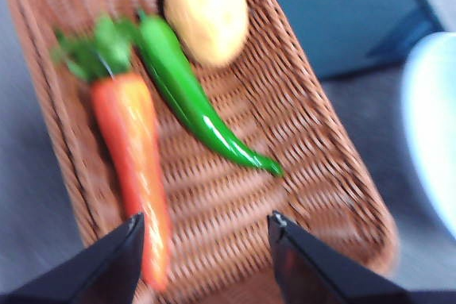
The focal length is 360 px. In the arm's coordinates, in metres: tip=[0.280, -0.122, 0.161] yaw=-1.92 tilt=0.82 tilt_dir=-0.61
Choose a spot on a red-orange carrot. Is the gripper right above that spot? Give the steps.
Red-orange carrot: at (131, 155)
Going straight down, the gripper lands at: (152, 278)
Gap right in the image ≈ -0.024 m
Gap up in the image ≈ 0.073 m
Image right, in the arm's axes = (cos(yaw), sin(yaw)) = (cos(-1.92), sin(-1.92)) = (-0.342, -0.940)
Image up, in the arm's axes = (-sin(yaw), cos(yaw)) = (0.940, -0.342)
Move = gap right × image right + gap up × image up = -0.024 × (-0.342, -0.940) + 0.073 × (0.940, -0.342) = (0.077, -0.002) m
Target = tip + move = (0.280, -0.122) + (0.077, -0.002) = (0.357, -0.124) m
Distance to move = √(0.077² + (-0.002)²) = 0.077 m
Lined up (within 0.02 m)? 0.077 ≥ 0.02, so no
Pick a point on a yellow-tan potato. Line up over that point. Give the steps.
Yellow-tan potato: at (203, 8)
Going straight down, the gripper lands at: (152, 278)
Gap right in the image ≈ 0.018 m
Gap up in the image ≈ 0.185 m
Image right, in the arm's axes = (cos(yaw), sin(yaw)) = (cos(-1.92), sin(-1.92)) = (-0.342, -0.940)
Image up, in the arm's axes = (-sin(yaw), cos(yaw)) = (0.940, -0.342)
Move = gap right × image right + gap up × image up = 0.018 × (-0.342, -0.940) + 0.185 × (0.940, -0.342) = (0.168, -0.080) m
Target = tip + move = (0.280, -0.122) + (0.168, -0.080) = (0.448, -0.202) m
Distance to move = √(0.168² + (-0.080)²) = 0.186 m
Already lined up (within 0.02 m)? 0.186 ≥ 0.02, so no
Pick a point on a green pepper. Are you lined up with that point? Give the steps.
Green pepper: at (193, 99)
Going straight down, the gripper lands at: (152, 278)
Gap right in the image ≈ 0.018 m
Gap up in the image ≈ 0.124 m
Image right, in the arm's axes = (cos(yaw), sin(yaw)) = (cos(-1.92), sin(-1.92)) = (-0.342, -0.940)
Image up, in the arm's axes = (-sin(yaw), cos(yaw)) = (0.940, -0.342)
Move = gap right × image right + gap up × image up = 0.018 × (-0.342, -0.940) + 0.124 × (0.940, -0.342) = (0.110, -0.059) m
Target = tip + move = (0.280, -0.122) + (0.110, -0.059) = (0.390, -0.181) m
Distance to move = √(0.110² + (-0.059)²) = 0.125 m
Lined up (within 0.02 m)? 0.125 ≥ 0.02, so no
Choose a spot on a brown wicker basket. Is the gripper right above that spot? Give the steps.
Brown wicker basket: at (320, 159)
Going straight down, the gripper lands at: (152, 278)
Gap right in the image ≈ 0.117 m
Gap up in the image ≈ 0.084 m
Image right, in the arm's axes = (cos(yaw), sin(yaw)) = (cos(-1.92), sin(-1.92)) = (-0.342, -0.940)
Image up, in the arm's axes = (-sin(yaw), cos(yaw)) = (0.940, -0.342)
Move = gap right × image right + gap up × image up = 0.117 × (-0.342, -0.940) + 0.084 × (0.940, -0.342) = (0.039, -0.139) m
Target = tip + move = (0.280, -0.122) + (0.039, -0.139) = (0.319, -0.261) m
Distance to move = √(0.039² + (-0.139)²) = 0.144 m
Lined up (within 0.02 m)? 0.144 ≥ 0.02, so no
